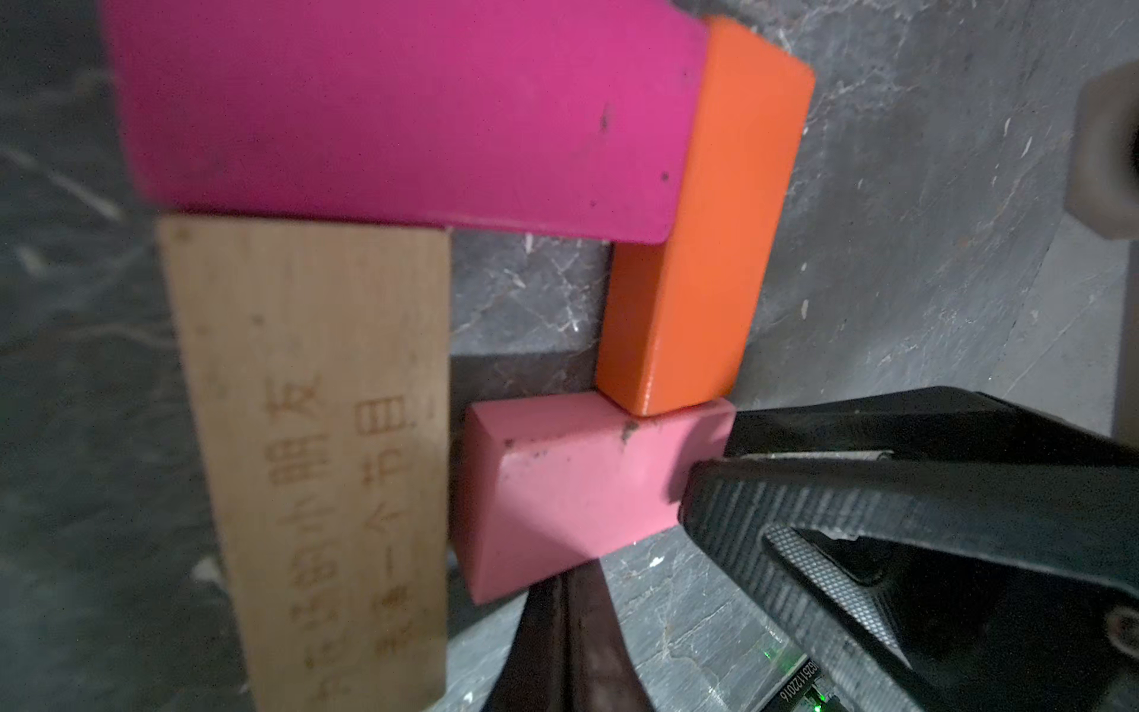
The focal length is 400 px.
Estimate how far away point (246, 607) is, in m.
0.045
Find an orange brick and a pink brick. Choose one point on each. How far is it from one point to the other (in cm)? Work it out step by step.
Orange brick: at (682, 285), depth ≈ 6.7 cm
Pink brick: at (571, 478), depth ≈ 6.7 cm
Offset across the image ≈ 3.6 cm
Depth offset = 6.7 - 6.7 = 0.0 cm
Total distance = √(offset across the image² + depth offset²) = √(3.6² + 0.0²) = 3.6 cm
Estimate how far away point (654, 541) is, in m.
0.117
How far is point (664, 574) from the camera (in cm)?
12.7
